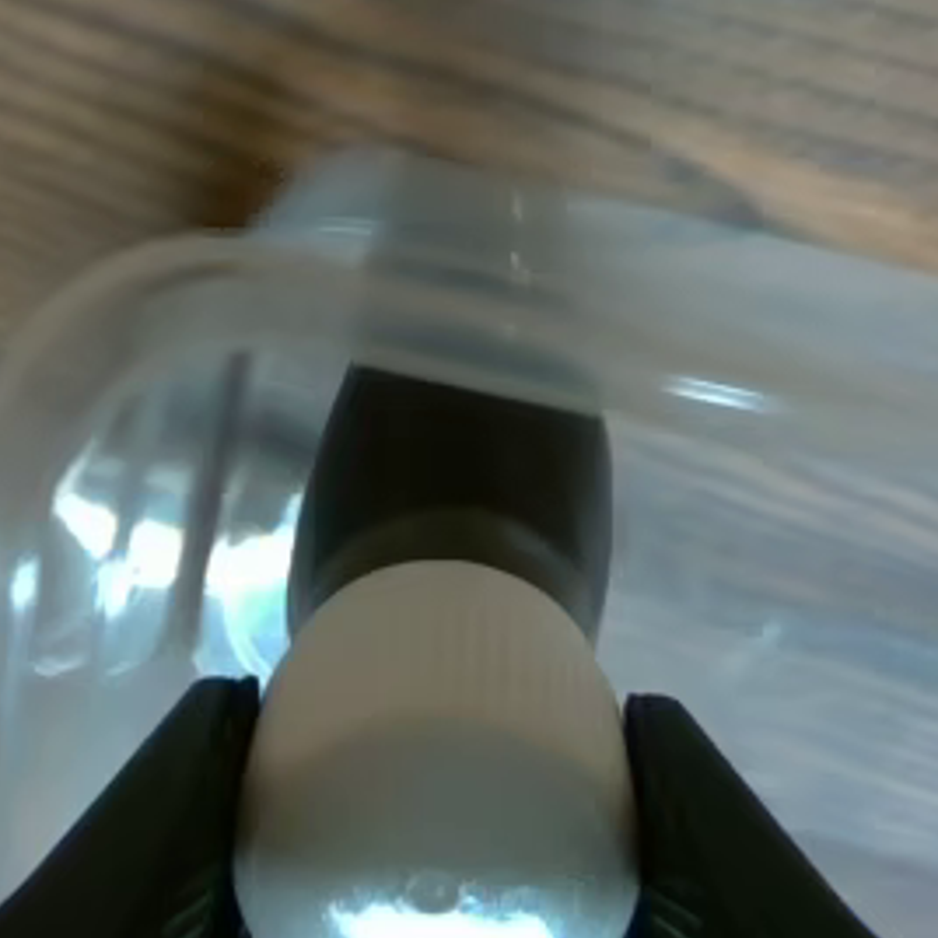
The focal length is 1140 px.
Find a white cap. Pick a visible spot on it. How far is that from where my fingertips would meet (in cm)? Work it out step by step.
Where the fingertips would meet: pixel (420, 745), depth ≈ 9.5 cm
White cap: pixel (439, 813), depth ≈ 7.6 cm
Forward = object depth − fingertip depth = 7.6 − 9.5 = -1.9 cm
Right of the fingertips ≈ 0.1 cm
Down from the fingertips ≈ -0.2 cm
Distance = √(forward² + right² + down²) = √((-1.9)² + 0.1² + (-0.2)²) = 1.9 cm
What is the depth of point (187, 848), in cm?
7.3
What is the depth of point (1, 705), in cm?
21.4
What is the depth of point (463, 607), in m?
0.087
